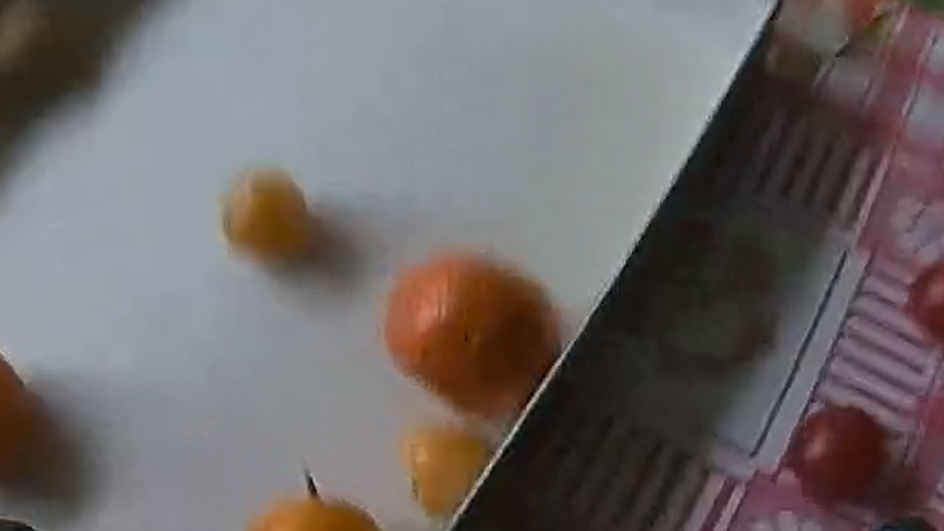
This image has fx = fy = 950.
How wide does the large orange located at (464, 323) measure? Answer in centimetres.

4 cm

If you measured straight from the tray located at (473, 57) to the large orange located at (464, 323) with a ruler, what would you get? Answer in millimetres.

101 mm

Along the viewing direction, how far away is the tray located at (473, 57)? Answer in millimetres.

272 mm

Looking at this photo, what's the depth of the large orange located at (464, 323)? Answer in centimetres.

20 cm

